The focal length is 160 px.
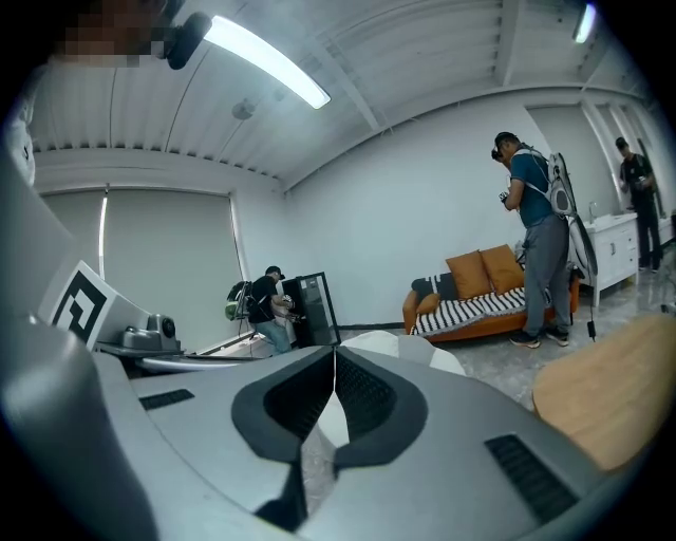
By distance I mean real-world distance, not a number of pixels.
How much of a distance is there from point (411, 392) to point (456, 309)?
1.645 metres

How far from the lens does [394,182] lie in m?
1.894

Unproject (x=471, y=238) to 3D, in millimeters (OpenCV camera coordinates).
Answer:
(1524, -325, 1500)

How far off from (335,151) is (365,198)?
88.9 centimetres

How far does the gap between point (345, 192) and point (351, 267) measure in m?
1.133

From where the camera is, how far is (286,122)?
4.826 ft

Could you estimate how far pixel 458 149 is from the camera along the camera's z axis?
54.90 inches

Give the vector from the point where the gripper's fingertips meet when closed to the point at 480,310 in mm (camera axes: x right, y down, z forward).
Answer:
(1229, 323, 977)

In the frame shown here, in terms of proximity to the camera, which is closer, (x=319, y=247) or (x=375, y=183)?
(x=375, y=183)

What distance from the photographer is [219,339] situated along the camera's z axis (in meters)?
1.670

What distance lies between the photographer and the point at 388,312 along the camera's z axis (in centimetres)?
215.9

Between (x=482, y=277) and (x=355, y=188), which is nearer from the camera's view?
(x=482, y=277)

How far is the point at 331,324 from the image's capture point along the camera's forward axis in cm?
217.9

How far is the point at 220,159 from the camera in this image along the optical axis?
165.5cm

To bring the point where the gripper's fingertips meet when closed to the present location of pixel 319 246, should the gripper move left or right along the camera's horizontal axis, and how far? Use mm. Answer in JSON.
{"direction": "left", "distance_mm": 306}

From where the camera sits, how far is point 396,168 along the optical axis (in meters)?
1.849

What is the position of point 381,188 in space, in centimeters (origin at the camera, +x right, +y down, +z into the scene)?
(58.5, -105.5, 199.0)

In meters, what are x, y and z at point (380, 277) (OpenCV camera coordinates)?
(0.583, 0.148, 2.152)

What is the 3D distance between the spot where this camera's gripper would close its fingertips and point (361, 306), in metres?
2.346

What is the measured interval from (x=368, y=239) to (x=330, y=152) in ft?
4.858

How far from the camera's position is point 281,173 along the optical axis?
8.219ft

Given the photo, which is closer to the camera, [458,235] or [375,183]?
[458,235]

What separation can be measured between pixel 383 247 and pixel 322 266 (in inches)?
41.41

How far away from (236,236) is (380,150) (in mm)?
2407

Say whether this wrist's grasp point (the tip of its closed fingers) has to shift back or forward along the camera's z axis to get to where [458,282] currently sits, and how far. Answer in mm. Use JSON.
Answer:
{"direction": "forward", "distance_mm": 1360}

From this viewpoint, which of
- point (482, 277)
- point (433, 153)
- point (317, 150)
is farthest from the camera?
point (317, 150)

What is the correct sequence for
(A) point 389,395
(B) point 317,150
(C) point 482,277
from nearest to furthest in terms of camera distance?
(A) point 389,395, (C) point 482,277, (B) point 317,150
